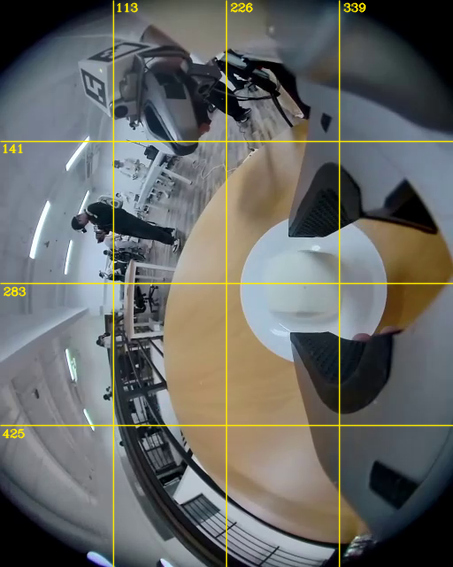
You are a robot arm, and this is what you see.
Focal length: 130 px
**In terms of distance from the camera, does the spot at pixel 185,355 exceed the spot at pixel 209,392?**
yes

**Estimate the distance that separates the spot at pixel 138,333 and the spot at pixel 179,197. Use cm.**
About 278.1 cm.

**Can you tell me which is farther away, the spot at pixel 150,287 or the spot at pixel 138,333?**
The spot at pixel 150,287 sits farther back.

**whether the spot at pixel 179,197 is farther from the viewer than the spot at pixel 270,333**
yes

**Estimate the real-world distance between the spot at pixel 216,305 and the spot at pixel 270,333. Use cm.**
It's about 10.9 cm.

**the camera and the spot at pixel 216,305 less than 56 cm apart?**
yes

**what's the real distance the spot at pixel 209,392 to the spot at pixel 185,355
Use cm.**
About 10.6 cm.

